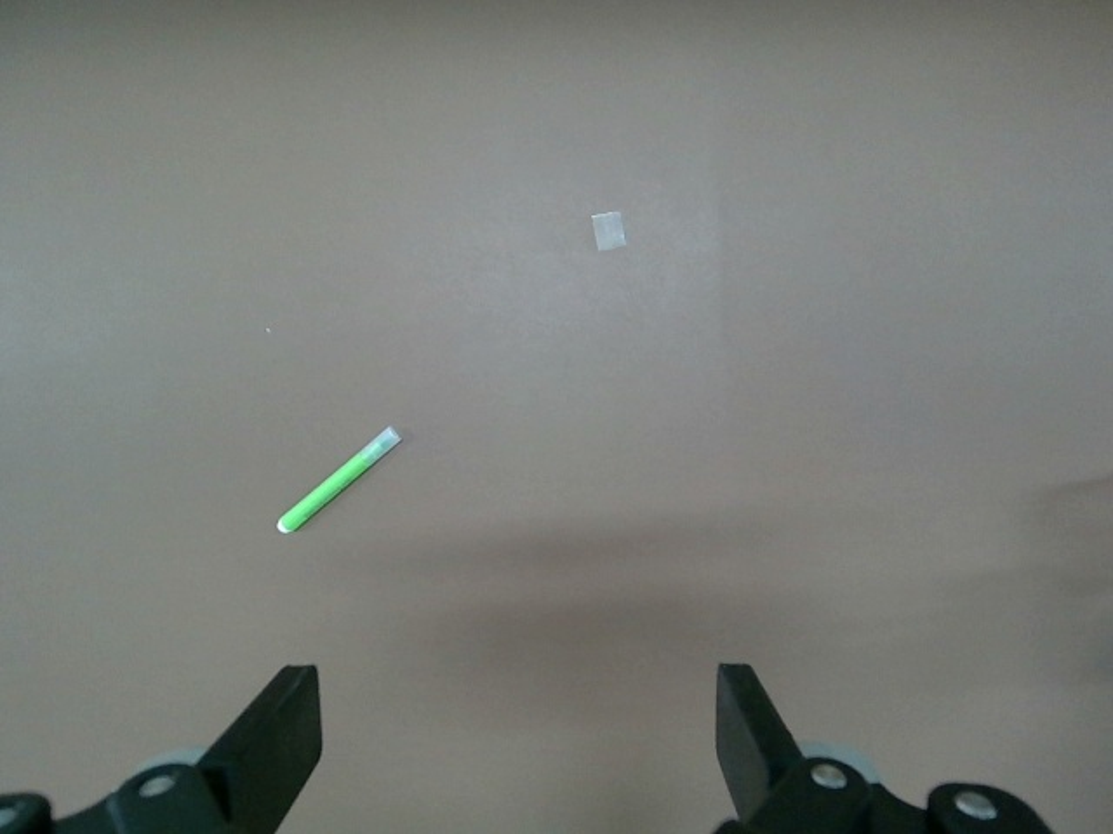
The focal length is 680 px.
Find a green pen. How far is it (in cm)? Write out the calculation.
Position in the image: (373, 452)
Edge pixels: (279, 531), (396, 432)
Apparent size = √((396 − 279)² + (531 − 432)²) = 153 px
Physical size ≈ 13.4 cm
Depth = focal length × physical size ÷ apparent size = 680 × 13.4 ÷ 153 = 59.6 cm
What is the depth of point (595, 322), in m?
0.570
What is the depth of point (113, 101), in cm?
56.5
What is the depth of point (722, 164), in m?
0.557
